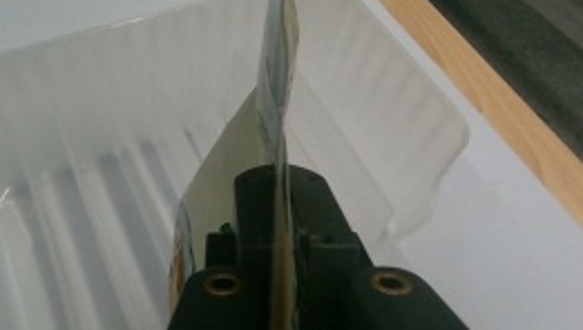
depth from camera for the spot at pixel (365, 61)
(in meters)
0.278 m.
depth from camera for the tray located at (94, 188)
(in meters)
0.278 m.
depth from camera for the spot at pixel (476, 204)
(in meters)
0.324 m.
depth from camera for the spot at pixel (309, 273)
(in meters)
0.077 m.
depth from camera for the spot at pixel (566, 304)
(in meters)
0.296 m.
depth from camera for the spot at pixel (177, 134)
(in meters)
0.306 m.
